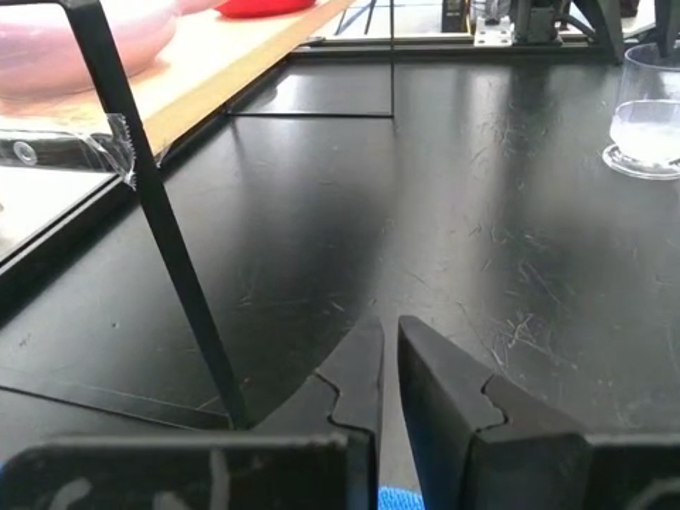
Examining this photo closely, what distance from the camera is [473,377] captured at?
73 millimetres

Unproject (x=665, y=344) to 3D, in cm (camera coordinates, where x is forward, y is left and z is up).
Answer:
(22.8, -16.6, -4.6)

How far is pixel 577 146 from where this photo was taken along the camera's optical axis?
408mm

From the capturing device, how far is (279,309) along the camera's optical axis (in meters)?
0.278

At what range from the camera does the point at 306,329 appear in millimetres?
263

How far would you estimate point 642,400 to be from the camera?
0.672ft

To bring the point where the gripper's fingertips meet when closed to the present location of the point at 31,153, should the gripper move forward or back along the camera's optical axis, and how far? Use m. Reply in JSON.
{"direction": "forward", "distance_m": 0.026}

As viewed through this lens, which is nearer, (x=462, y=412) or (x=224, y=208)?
(x=462, y=412)

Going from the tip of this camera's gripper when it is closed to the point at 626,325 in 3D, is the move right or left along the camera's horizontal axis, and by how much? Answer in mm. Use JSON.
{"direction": "right", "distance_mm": 141}

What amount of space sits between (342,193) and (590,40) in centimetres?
47.5

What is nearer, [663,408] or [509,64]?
[663,408]

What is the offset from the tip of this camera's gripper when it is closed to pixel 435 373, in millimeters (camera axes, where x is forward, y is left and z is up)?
(-35, -4, 1)

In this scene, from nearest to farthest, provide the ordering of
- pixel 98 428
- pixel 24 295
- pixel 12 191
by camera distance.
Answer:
pixel 98 428, pixel 24 295, pixel 12 191

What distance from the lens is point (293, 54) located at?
72.9 cm

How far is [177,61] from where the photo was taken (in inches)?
7.46

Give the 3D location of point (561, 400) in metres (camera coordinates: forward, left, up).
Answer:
(0.209, -0.103, -0.067)

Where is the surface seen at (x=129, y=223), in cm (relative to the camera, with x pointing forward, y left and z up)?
(38.0, 17.4, 2.6)

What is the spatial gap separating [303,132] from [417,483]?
38.8 centimetres

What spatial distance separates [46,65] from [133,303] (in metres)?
0.187

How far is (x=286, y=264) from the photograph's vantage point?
31.4 centimetres

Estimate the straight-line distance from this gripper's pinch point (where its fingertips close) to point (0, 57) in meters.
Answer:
0.137

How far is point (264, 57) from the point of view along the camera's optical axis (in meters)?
0.209

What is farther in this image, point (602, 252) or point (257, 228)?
point (257, 228)

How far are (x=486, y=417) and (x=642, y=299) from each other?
246 mm

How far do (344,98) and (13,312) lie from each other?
415 mm

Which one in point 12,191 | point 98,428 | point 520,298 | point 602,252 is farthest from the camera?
point 12,191

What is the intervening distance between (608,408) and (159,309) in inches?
9.99
